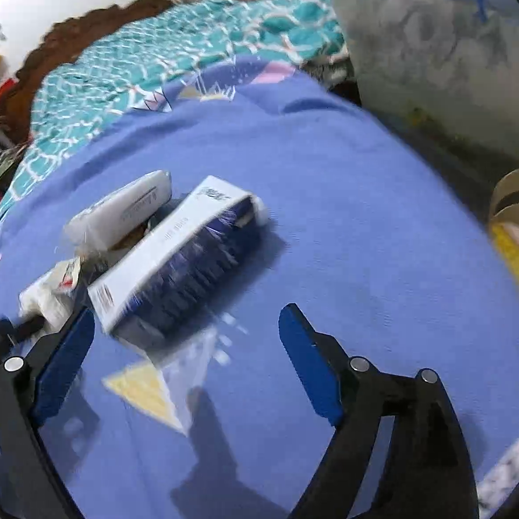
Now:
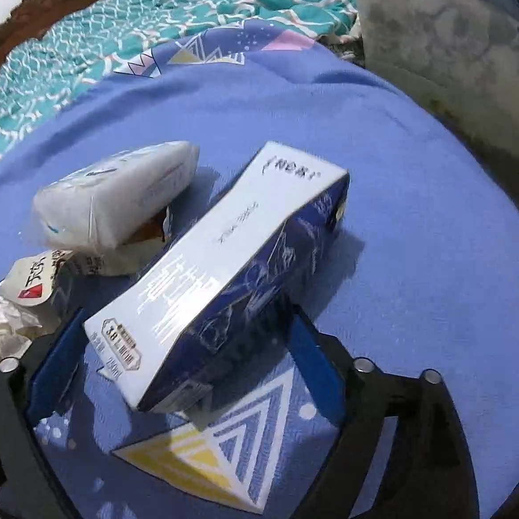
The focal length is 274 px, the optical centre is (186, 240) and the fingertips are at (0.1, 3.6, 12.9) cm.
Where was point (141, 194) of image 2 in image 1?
[122, 214]
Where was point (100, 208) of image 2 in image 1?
[92, 227]
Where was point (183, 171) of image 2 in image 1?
[157, 192]
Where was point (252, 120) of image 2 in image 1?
[232, 147]
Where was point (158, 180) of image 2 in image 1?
[134, 203]
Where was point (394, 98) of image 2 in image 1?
[347, 118]
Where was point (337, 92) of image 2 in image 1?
[297, 119]
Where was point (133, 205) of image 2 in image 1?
[117, 221]
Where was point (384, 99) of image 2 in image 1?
[337, 120]
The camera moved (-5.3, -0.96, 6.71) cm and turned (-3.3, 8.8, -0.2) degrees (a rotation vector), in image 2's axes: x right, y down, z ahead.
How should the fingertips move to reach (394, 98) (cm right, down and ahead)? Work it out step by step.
In image 1: (347, 118)
Lens distortion: too large to triangulate
Estimated depth ≈ 16.0 cm
Right of the camera ≈ 18.0 cm
Down from the camera ≈ -12.3 cm
From the fingertips = (right, down, depth) - fingertips = (18.0, -12.3, 16.0) - (0.1, 3.6, 12.9) = (17.9, -15.9, 3.1) cm
Between the fingers? no
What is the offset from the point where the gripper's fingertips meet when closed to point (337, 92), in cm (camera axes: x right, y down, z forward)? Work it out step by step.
In image 1: (297, 119)
Lens distortion: too large to triangulate
Estimated depth ≈ 18.7 cm
Right of the camera ≈ 13.3 cm
Down from the camera ≈ -13.0 cm
From the fingertips = (right, down, depth) - fingertips = (13.3, -13.0, 18.7) - (0.1, 3.6, 12.9) = (13.2, -16.6, 5.8) cm
Between the fingers? no
